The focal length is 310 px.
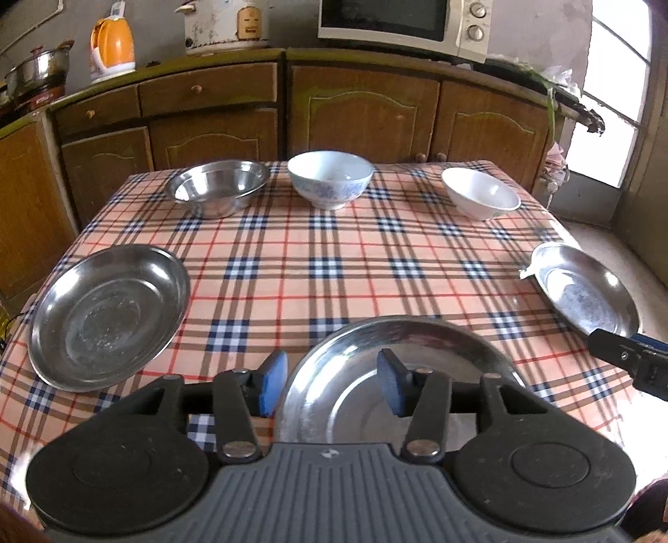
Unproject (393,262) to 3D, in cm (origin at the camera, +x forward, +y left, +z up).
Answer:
(38.5, -7.6, 2.8)

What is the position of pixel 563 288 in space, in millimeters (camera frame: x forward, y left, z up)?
(365, -337, -4)

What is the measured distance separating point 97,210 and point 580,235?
2.36m

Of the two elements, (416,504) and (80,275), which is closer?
(416,504)

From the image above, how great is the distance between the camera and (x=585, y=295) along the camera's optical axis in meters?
0.35

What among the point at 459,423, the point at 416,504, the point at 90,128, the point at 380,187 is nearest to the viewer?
the point at 416,504

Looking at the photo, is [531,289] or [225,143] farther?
[225,143]

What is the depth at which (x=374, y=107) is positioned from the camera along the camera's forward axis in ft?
2.19

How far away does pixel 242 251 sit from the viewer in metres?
0.38

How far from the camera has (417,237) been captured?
433 millimetres

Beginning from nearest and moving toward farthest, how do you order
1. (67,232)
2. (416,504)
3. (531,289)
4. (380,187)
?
(416,504) → (531,289) → (380,187) → (67,232)

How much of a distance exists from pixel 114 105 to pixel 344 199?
28.51 inches

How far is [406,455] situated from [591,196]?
2.29 meters

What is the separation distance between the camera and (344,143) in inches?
28.80

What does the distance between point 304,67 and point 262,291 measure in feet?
1.90

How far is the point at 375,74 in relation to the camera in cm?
61.2

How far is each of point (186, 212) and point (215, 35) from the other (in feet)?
2.01

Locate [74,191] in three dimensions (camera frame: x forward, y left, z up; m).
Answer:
(0.742, 0.863, 0.315)

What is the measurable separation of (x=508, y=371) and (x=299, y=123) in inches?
27.59

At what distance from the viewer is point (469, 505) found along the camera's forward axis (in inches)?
1.66

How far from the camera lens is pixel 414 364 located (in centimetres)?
27.3

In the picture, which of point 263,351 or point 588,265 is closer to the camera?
point 263,351

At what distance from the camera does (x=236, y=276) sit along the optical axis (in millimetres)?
352
